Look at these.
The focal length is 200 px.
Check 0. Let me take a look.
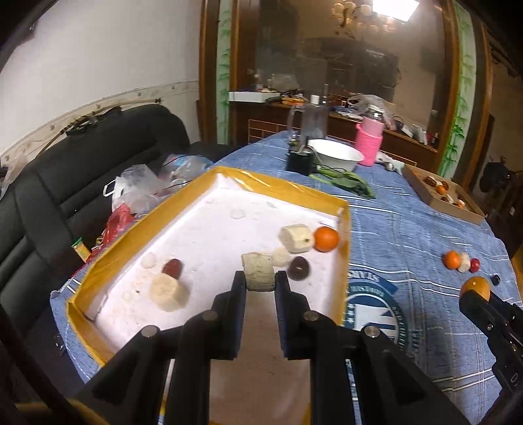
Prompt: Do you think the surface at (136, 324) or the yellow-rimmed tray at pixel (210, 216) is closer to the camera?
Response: The surface at (136, 324)

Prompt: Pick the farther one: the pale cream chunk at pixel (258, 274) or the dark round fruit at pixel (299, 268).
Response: The dark round fruit

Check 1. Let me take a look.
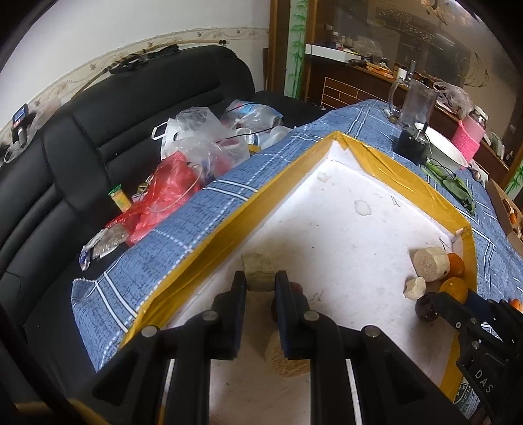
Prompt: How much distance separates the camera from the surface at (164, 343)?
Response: 2.5 inches

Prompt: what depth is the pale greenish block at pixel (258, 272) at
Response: 4.4 inches

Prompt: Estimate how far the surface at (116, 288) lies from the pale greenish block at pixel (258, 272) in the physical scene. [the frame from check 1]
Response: 5.0 inches

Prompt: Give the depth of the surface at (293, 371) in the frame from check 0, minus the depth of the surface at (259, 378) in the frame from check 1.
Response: 1.4 inches

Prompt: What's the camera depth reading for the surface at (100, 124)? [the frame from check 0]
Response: 25.1 inches

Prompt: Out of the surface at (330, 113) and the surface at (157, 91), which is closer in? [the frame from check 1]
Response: The surface at (330, 113)

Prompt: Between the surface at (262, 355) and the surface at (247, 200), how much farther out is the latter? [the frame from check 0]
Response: 7.0 inches

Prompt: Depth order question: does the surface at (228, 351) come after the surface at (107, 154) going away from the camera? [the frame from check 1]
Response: No

